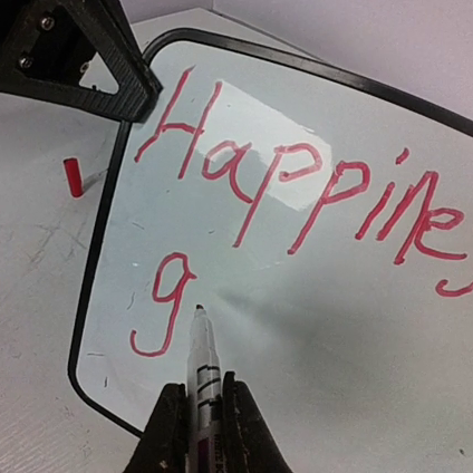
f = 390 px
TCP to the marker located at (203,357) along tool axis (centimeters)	1.2
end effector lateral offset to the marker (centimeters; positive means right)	-0.2
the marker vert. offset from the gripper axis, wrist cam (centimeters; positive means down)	-0.3
